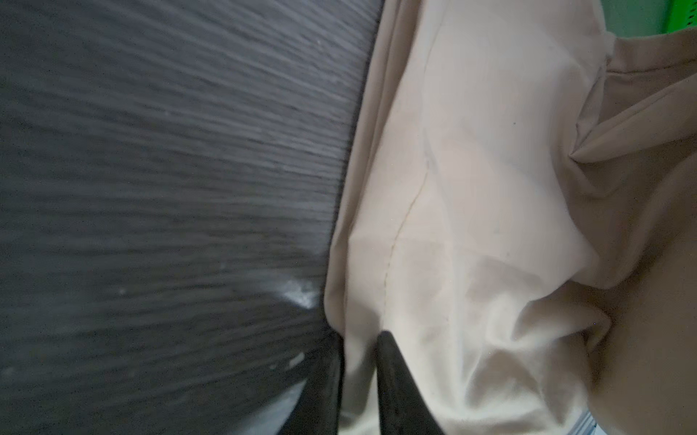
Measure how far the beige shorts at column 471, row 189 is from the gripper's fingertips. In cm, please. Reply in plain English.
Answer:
Distance from the fingertips to the beige shorts at column 471, row 189: 8.2 cm.
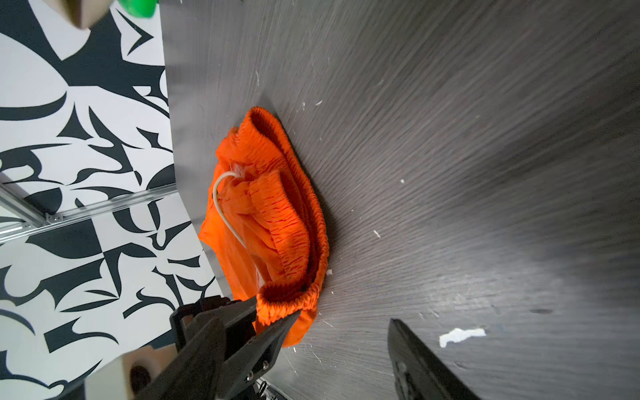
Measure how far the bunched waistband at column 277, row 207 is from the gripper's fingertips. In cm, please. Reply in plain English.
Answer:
Distance from the fingertips to the bunched waistband at column 277, row 207: 11.3 cm.
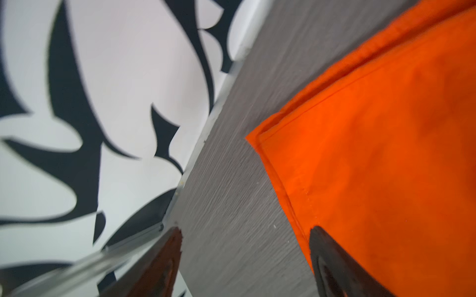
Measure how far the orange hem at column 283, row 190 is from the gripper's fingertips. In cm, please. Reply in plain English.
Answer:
Distance from the fingertips to the orange hem at column 283, row 190: 11.3 cm.
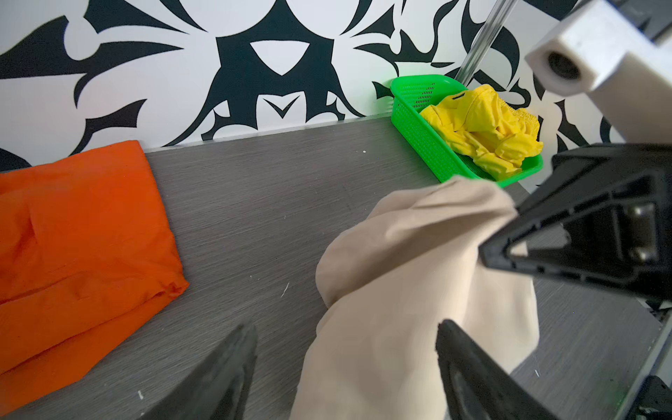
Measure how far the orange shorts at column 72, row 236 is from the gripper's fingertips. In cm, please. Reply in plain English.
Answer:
Distance from the fingertips to the orange shorts at column 72, row 236: 43.7 cm.
